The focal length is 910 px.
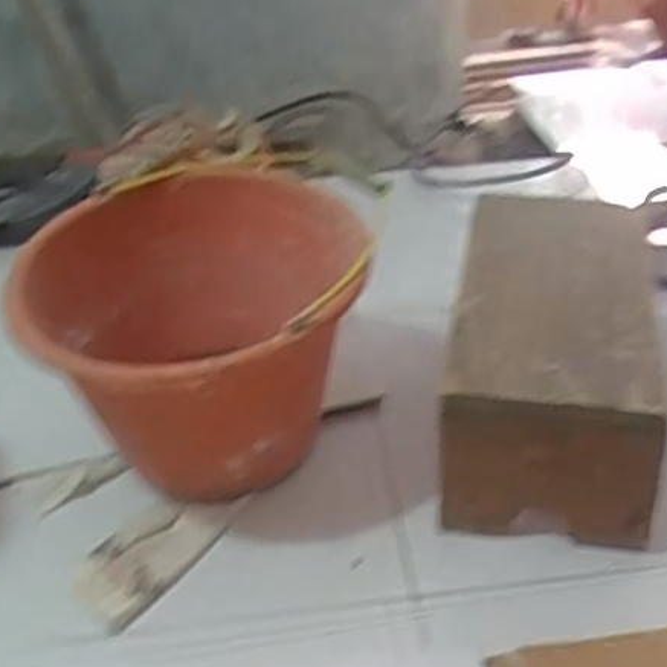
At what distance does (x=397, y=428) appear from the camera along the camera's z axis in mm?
875

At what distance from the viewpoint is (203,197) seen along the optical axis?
32.82 inches

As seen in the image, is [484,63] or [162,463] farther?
[484,63]

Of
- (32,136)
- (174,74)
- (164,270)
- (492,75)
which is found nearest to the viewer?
(164,270)

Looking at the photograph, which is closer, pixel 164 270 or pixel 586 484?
pixel 586 484

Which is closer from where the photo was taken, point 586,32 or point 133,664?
point 133,664

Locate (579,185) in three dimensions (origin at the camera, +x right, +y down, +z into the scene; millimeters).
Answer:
(357, -215, 1306)

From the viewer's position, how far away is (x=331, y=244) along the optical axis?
787mm

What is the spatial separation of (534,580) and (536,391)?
0.16 metres

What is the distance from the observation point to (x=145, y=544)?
0.73 m

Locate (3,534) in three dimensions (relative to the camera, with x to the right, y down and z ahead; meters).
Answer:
(-0.276, 0.169, 0.767)

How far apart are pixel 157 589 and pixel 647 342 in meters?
0.43

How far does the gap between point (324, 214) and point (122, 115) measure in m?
0.76

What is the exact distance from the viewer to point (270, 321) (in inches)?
34.24

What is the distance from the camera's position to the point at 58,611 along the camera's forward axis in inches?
27.43

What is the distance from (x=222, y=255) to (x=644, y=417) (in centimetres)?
41.2

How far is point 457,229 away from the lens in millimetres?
1217

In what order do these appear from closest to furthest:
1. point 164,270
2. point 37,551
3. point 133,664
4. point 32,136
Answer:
1. point 133,664
2. point 37,551
3. point 164,270
4. point 32,136

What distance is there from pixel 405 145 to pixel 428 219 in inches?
13.75

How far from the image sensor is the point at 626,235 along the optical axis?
0.88 m

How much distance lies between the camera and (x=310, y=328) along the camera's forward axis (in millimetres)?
665

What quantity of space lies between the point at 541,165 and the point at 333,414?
0.59 metres

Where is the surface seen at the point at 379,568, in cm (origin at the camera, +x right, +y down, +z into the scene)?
(3.6, 18.4, 70.9)
